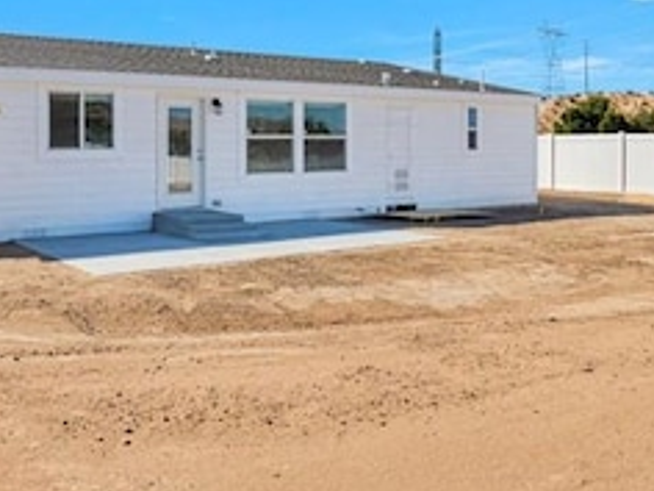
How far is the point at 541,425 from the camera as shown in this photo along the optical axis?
590cm

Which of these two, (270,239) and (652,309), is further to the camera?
(270,239)

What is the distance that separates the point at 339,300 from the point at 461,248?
4.62 m

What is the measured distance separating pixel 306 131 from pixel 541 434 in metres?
13.1

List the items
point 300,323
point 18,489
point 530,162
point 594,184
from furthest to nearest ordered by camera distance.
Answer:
1. point 594,184
2. point 530,162
3. point 300,323
4. point 18,489

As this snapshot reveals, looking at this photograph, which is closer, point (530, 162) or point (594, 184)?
point (530, 162)

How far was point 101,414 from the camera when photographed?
615 centimetres

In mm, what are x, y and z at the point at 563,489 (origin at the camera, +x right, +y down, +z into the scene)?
(1148, 1170, 4867)

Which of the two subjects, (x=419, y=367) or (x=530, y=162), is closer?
(x=419, y=367)

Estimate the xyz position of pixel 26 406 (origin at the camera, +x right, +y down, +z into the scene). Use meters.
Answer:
(-1.95, 1.03, 6.34)

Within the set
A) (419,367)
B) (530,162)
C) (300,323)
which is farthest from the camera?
(530,162)

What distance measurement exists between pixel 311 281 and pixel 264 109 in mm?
6806

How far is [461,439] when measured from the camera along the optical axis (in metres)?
5.63

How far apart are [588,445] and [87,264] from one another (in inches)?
334

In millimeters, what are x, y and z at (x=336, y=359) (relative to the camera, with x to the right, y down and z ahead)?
(71, 882, 7777)

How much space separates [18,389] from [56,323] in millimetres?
2593

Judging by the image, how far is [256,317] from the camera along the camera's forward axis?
9.72 metres

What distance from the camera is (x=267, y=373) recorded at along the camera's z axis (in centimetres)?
730

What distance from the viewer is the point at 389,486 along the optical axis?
4.85 meters

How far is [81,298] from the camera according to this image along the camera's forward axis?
34.2 feet

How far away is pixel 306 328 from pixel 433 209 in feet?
38.0

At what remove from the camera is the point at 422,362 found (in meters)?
7.67

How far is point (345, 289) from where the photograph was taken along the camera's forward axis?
11.3m
